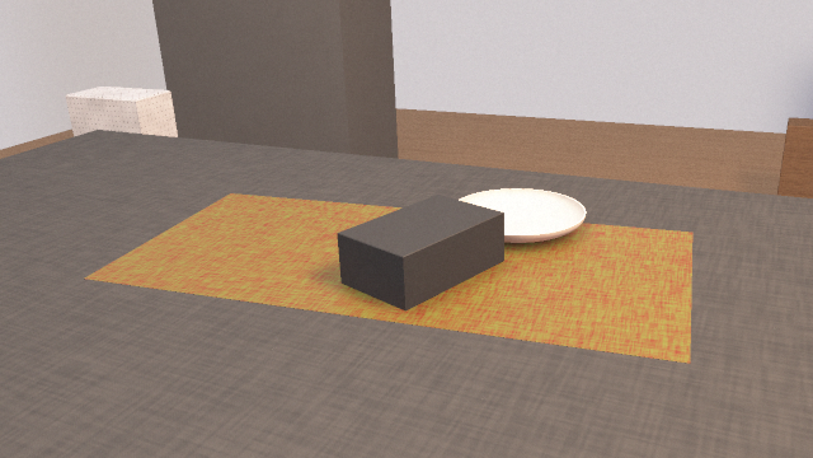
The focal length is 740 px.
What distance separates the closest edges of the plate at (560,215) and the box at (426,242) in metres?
0.011
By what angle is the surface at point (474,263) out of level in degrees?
90
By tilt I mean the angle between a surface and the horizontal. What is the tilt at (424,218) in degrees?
0
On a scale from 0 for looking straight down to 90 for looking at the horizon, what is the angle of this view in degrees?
68
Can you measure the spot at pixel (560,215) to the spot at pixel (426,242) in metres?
0.256
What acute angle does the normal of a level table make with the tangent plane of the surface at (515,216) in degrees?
90
